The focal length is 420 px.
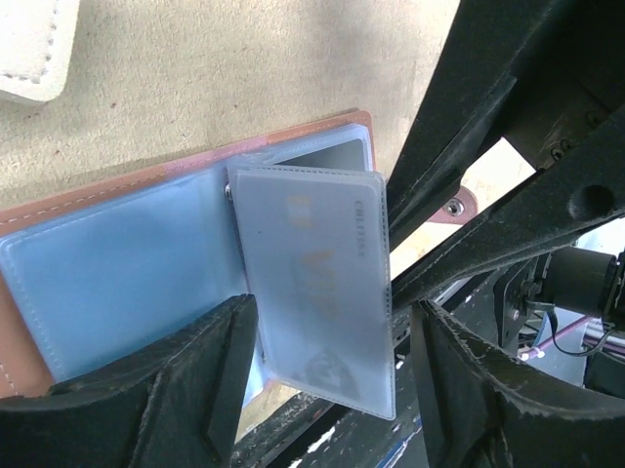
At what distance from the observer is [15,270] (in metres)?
0.10

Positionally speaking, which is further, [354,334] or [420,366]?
[354,334]

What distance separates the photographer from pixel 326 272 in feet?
0.45

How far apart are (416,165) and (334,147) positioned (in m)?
0.06

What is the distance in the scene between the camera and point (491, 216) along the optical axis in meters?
0.10

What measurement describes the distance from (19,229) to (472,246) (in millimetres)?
113

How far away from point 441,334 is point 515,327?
32.7cm

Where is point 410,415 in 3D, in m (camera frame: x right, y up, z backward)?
(0.068, -0.125, -0.283)

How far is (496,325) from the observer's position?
36.4 cm

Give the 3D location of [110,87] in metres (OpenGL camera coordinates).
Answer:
(-0.056, 0.041, -0.124)

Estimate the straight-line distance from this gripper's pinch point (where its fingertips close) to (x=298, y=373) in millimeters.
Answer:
36

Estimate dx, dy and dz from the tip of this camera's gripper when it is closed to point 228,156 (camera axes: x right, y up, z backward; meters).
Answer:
(-0.036, 0.052, -0.003)

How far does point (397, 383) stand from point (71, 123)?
225 millimetres

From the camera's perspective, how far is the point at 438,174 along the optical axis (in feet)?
0.37

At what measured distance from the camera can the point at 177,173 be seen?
0.14m

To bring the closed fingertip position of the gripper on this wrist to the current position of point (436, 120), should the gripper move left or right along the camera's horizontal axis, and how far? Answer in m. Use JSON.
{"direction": "right", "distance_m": 0.024}

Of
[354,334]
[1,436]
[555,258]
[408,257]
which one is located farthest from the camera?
[555,258]

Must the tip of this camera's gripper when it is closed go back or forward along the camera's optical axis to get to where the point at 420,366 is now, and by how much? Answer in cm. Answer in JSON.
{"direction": "back", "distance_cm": 3.1}

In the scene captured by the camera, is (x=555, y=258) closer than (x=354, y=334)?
No

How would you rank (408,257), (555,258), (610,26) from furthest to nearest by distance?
1. (555,258)
2. (408,257)
3. (610,26)

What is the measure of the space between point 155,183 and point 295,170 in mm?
42

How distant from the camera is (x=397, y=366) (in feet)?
0.85

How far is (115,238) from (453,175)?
0.323ft

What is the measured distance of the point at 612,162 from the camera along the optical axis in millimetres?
78

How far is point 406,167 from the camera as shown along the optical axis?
115mm

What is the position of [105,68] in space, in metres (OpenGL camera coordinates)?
(-0.057, 0.046, -0.122)

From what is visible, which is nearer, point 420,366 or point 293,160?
point 420,366
